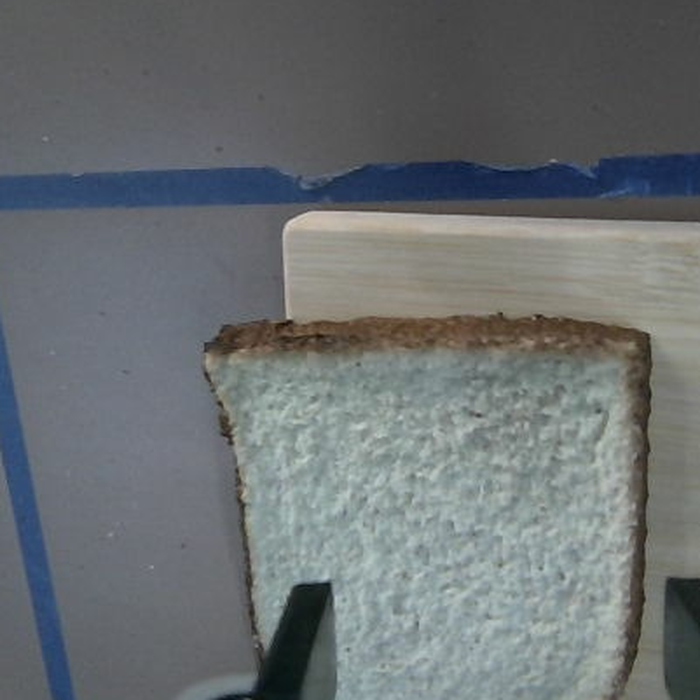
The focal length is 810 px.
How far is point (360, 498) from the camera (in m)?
0.198
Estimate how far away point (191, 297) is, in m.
0.234
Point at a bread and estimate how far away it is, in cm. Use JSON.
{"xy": [446, 466], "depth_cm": 19.0}
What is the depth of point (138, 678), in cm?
27.6
